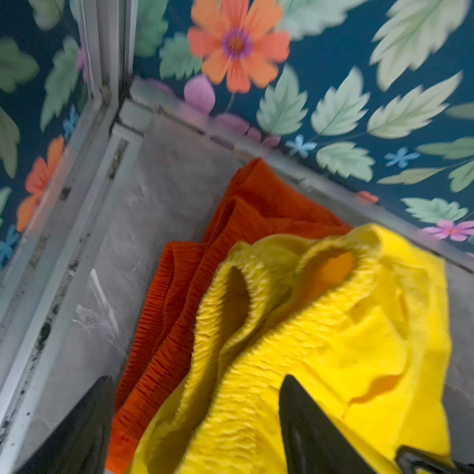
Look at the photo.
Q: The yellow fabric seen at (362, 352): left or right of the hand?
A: From the hand's current position, the yellow fabric is to the right.
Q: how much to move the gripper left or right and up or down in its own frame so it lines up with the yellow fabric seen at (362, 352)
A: To center the yellow fabric seen at (362, 352) on the tool axis, the gripper moves 11.1 centimetres to the right and 5.3 centimetres down.
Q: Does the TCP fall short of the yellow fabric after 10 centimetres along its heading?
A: No
